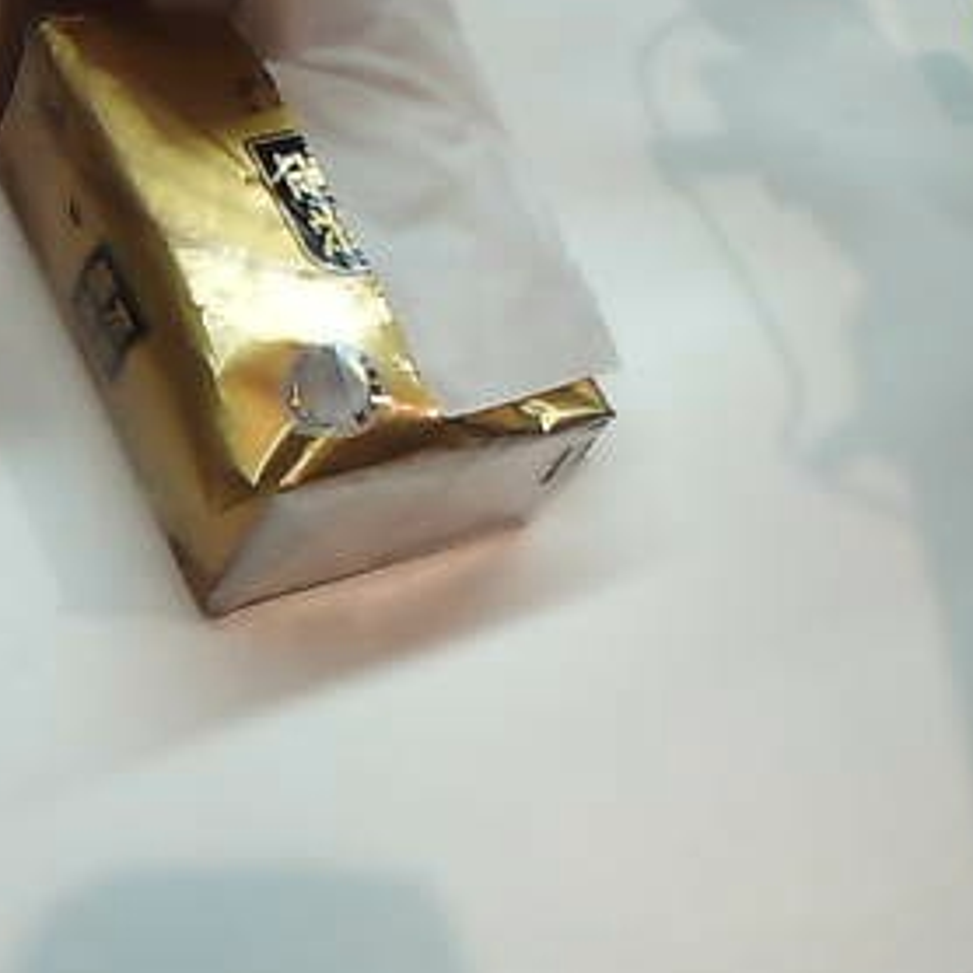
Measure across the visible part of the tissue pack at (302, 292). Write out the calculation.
Real size ≈ 14.3 cm
Edge pixels: (170, 13), (425, 551)
Size in pixels = √((425 − 170)² + (551 − 13)²) = 595 px
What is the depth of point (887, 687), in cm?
45.8
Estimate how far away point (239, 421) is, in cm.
34.6
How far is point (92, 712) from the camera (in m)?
0.358
